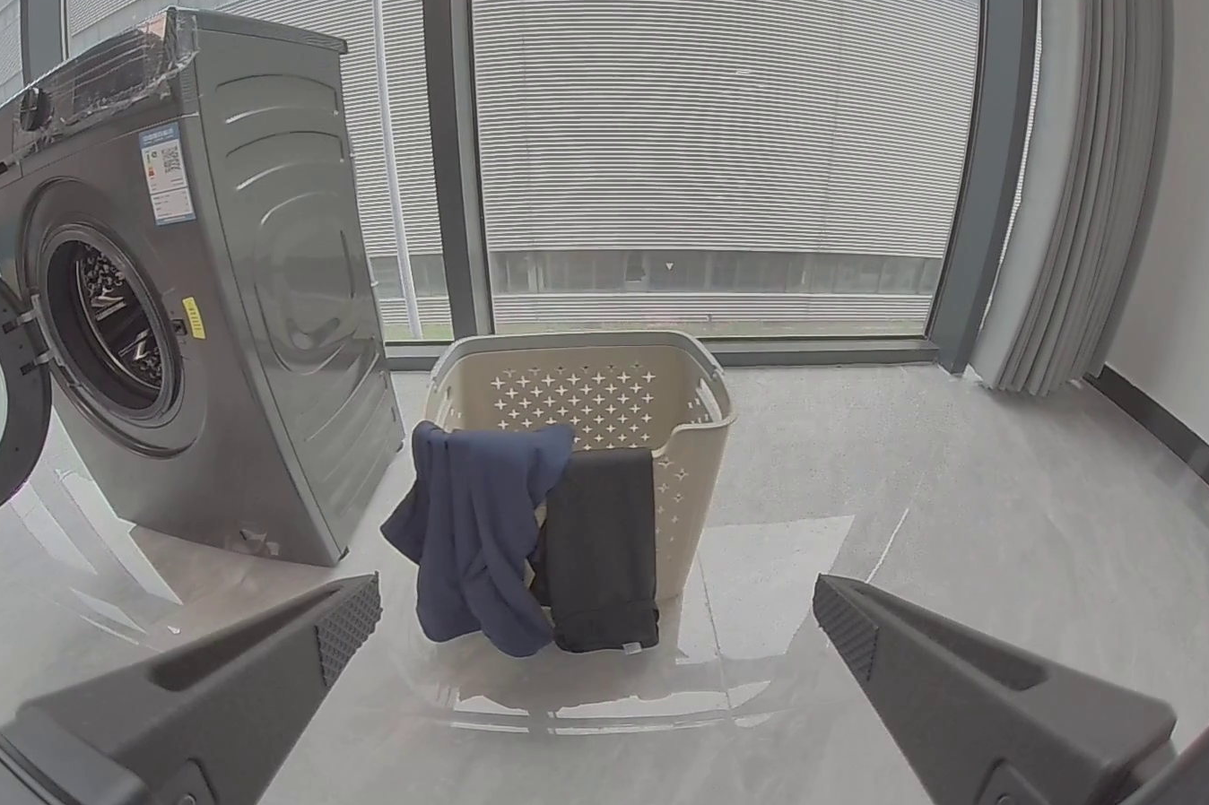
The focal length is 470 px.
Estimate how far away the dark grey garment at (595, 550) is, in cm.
55.6
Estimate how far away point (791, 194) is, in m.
1.197
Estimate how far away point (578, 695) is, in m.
0.532
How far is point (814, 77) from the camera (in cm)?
104.8
